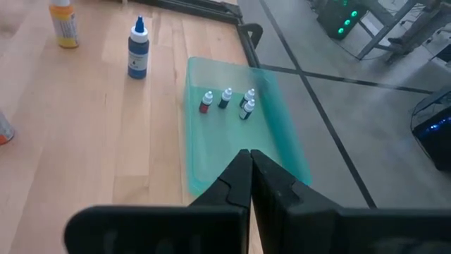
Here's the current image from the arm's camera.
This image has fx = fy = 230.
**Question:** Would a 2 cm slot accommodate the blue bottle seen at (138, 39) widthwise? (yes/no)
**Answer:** No

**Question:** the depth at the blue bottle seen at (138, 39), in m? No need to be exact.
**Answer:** 0.38

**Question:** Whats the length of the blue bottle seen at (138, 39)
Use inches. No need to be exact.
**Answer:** 4

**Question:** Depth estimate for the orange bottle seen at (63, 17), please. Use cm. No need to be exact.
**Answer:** 39

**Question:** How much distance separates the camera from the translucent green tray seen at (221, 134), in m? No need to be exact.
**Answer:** 0.43

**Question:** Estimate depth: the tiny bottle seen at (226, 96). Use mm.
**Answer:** 445

